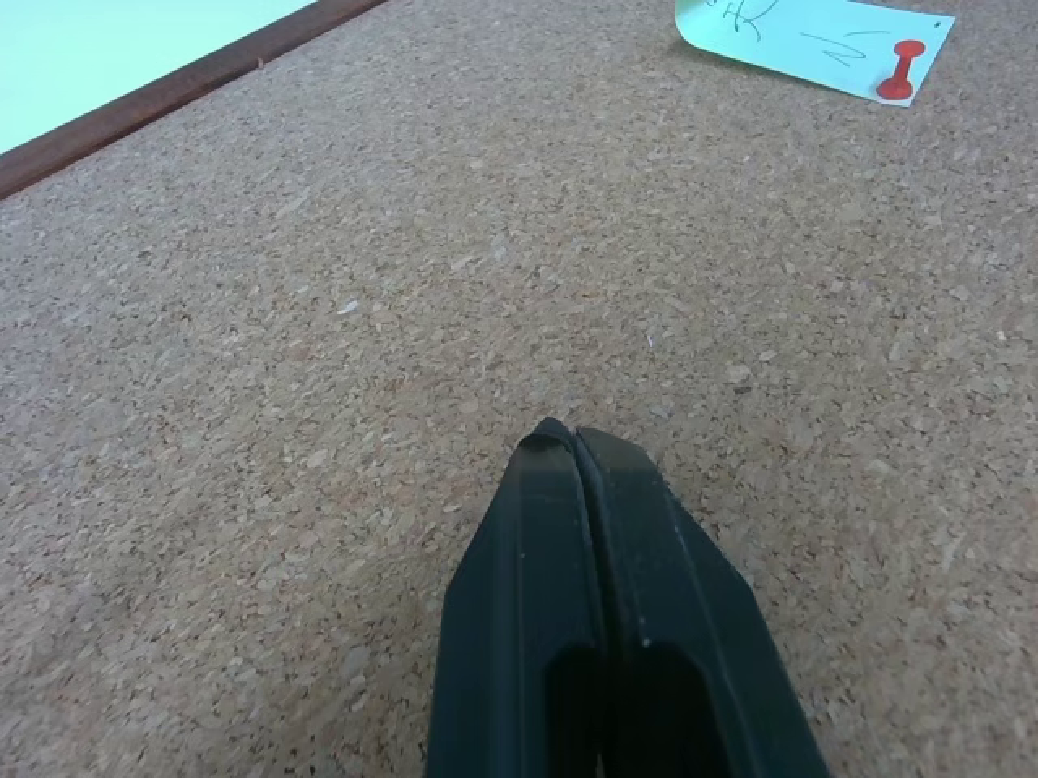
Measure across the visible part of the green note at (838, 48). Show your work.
Real span ≈ 7.2 cm
Edges: (675, 23), (933, 63)
Span in the image = √((933 - 675)² + (63 - 23)²) = 261 px
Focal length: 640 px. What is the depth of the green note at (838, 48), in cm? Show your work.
Distance from the camera = focal length · real span / span in the image = 640 · 7.2 / 261 = 17.7 cm
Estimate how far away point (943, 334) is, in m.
0.117
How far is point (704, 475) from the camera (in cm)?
10.4
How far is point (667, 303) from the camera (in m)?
0.127
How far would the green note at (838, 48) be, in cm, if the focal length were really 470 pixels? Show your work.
Distance from the camera = focal length · real span / span in the image = 470 · 7.2 / 261 = 13.0 cm
